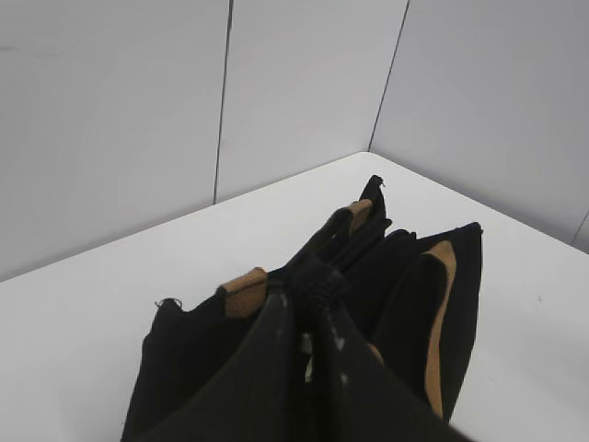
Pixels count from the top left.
The z-distance from the camera to the spot at [495, 258] is 606 mm.
Weighing the spot at [289, 157] against the spot at [41, 94] for camera distance, the nearer is the spot at [41, 94].
From the viewpoint of this photo, the spot at [18, 166] is 435 mm away.
